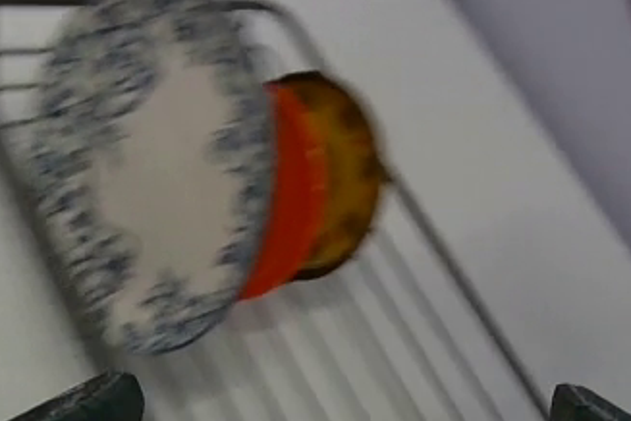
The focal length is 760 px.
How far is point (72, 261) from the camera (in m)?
0.484
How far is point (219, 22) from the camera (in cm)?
38.8
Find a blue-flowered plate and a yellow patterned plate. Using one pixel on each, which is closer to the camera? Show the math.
Blue-flowered plate: at (153, 151), depth ≈ 43.9 cm
Yellow patterned plate: at (338, 116), depth ≈ 54.0 cm
Compare the depths: 43.9 < 54.0
Closer to the camera: blue-flowered plate
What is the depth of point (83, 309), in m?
0.479
